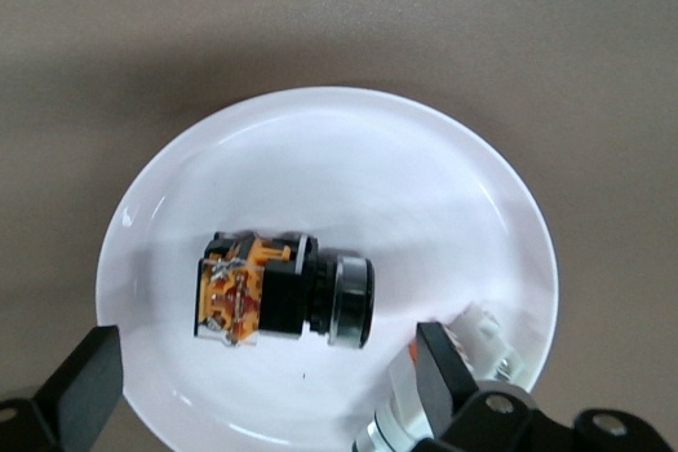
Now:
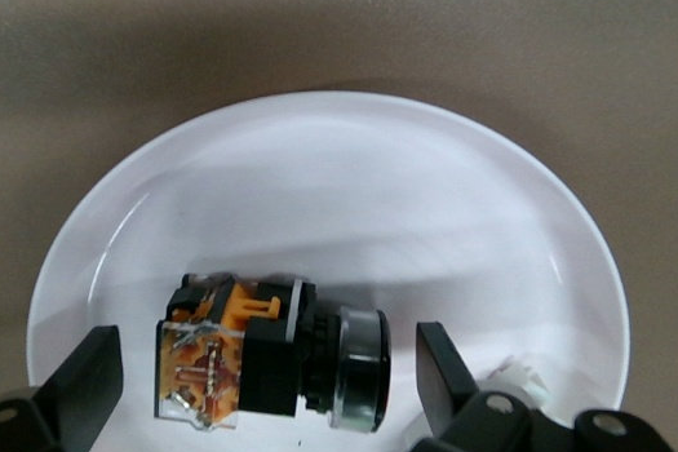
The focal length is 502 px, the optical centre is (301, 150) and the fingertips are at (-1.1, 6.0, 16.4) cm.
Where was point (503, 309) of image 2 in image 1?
[466, 265]
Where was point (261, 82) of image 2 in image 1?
[274, 82]
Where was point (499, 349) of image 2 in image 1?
[463, 296]
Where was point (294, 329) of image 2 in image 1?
[301, 265]
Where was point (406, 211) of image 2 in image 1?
[389, 183]
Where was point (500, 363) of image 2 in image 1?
[464, 308]
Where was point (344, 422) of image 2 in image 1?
[338, 341]
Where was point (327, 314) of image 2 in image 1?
[326, 261]
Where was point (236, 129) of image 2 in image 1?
[256, 118]
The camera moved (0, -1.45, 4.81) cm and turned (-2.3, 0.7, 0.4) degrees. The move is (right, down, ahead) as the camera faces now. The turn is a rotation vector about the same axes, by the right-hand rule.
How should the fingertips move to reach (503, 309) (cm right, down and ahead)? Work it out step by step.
Match in image 1: (466, 265)
Lens distortion: small
With the camera's turn undone = (466, 265) rotated by (2.3, -0.7, -0.4) degrees = (459, 242)
Parallax in y = 242 − 309 = -67 px
Pixels from centre = 242 − 150 = 92 px
Depth = (focal length × move down − pixels from centre × move ahead) ÷ parallax = (502 × (-1.45) − 92 × 4.81) ÷ (-67) = (-727.9 − 442.52) ÷ (-67) = -1170.42 ÷ (-67) = 17.5 cm
Right of the camera = (x − centre x) × depth ÷ focal length = (503 − 301) × 17.5 ÷ 502 = 7.0 cm
Down from the camera = (y − centre y) × depth ÷ focal length = (309 − 150) × 17.5 ÷ 502 = 5.5 cm
Offset = (right, down, depth) − fingertips = (7.0, 5.5, 17.5) − (-1.1, 6.0, 16.4) = (8.1, -0.5, 1.1) cm
Between the fingers? no
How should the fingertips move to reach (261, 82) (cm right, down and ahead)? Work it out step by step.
Match in image 1: (274, 82)
Lens distortion: small
With the camera's turn undone = (274, 82) rotated by (2.3, -0.7, -0.4) degrees = (267, 62)
Parallax in y = 62 − 82 = -20 px
Pixels from centre = 62 − 150 = -88 px
Depth = (focal length × move down − pixels from centre × move ahead) ÷ parallax = (502 × (-1.45) − (-88) × 4.81) ÷ (-20) = (-727.9 − (-423.28)) ÷ (-20) = -304.62 ÷ (-20) = 15.2 cm
Right of the camera = (x − centre x) × depth ÷ focal length = (261 − 301) × 15.2 ÷ 502 = -1.2 cm
Down from the camera = (y − centre y) × depth ÷ focal length = (82 − 150) × 15.2 ÷ 502 = -2.1 cm
Offset = (right, down, depth) − fingertips = (-1.2, -2.1, 15.2) − (-1.1, 6.0, 16.4) = (-0.1, -8.1, -1.2) cm
Between the fingers? no
